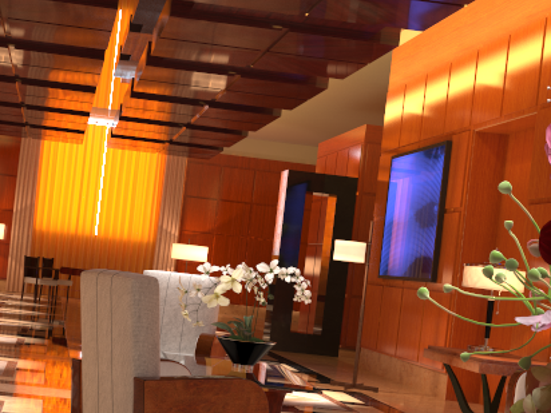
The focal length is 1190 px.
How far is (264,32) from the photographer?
11.3 meters

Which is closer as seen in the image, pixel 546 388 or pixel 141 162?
pixel 546 388

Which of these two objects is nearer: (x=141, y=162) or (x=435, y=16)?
(x=435, y=16)

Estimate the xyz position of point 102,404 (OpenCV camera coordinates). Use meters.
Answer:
(-0.70, 0.81, 4.75)

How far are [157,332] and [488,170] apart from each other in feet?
25.5

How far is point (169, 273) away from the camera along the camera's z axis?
26.5ft

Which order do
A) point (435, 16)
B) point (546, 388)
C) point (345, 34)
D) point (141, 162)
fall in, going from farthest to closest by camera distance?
point (141, 162) → point (345, 34) → point (435, 16) → point (546, 388)

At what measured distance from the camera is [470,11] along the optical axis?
488 inches

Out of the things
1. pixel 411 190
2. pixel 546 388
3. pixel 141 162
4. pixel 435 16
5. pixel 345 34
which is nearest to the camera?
pixel 546 388

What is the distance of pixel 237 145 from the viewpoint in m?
28.1

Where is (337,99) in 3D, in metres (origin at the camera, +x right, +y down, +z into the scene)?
(1.05, -1.84, 20.85)

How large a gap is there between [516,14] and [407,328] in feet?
12.1

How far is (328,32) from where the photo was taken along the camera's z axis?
11.2 m

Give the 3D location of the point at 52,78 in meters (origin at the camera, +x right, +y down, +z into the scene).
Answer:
(-2.92, -1.69, 15.46)

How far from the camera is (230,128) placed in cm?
1979

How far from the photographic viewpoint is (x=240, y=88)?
1484 centimetres

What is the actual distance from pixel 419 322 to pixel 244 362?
6.41m

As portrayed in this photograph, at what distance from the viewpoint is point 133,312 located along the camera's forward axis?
4.50 m

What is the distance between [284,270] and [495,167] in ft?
18.4

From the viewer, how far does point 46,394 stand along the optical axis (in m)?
8.21

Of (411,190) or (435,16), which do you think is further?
(411,190)

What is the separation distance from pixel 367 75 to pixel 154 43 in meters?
6.14

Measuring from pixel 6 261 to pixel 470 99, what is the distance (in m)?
17.2
